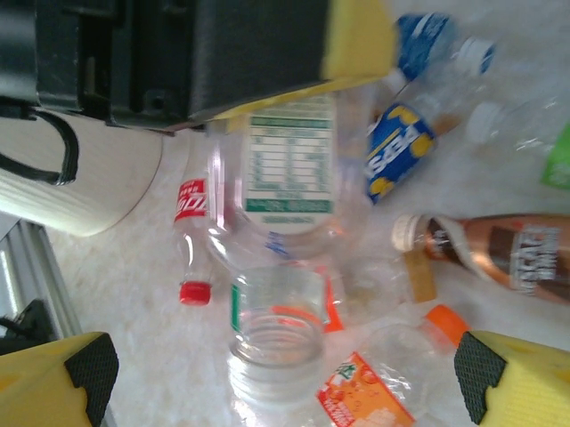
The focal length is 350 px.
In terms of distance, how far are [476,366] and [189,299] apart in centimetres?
29.2

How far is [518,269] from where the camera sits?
220 millimetres

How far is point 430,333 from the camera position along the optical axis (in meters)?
0.248

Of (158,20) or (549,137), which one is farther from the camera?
(549,137)

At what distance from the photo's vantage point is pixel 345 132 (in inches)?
4.72

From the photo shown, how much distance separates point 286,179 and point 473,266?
0.633 feet

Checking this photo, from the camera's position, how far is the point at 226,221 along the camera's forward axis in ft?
0.398

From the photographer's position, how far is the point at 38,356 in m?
0.076

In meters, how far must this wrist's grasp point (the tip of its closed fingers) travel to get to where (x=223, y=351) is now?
0.273

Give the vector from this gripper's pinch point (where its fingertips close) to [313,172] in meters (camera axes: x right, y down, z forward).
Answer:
(0.008, -0.050, 0.022)

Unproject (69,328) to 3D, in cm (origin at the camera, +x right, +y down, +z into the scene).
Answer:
(-28.3, 14.6, 45.4)

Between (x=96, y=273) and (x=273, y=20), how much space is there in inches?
19.15

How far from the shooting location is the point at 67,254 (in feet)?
1.742

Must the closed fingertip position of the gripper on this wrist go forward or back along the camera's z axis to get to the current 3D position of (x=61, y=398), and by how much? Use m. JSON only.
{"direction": "back", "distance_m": 0.020}

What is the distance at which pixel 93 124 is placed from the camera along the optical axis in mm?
424

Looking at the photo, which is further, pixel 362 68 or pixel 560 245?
pixel 560 245

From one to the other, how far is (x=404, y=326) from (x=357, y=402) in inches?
2.99

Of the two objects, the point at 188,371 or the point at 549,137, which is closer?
the point at 549,137

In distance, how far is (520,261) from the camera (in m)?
0.218

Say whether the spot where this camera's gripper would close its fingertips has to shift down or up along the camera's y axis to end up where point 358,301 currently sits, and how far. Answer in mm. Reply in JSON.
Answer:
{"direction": "down", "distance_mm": 38}

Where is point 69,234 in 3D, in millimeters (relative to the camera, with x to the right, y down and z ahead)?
(-342, 27, 551)

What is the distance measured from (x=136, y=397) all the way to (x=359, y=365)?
258mm

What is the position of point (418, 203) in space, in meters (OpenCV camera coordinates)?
(0.122, -0.013, 0.320)

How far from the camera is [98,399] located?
0.086 metres

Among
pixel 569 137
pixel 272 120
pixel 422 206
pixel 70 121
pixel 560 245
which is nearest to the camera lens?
pixel 272 120

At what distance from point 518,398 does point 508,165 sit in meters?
0.281

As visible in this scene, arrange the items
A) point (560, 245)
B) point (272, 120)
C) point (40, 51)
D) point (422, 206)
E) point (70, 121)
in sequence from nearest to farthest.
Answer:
point (40, 51) → point (272, 120) → point (560, 245) → point (422, 206) → point (70, 121)
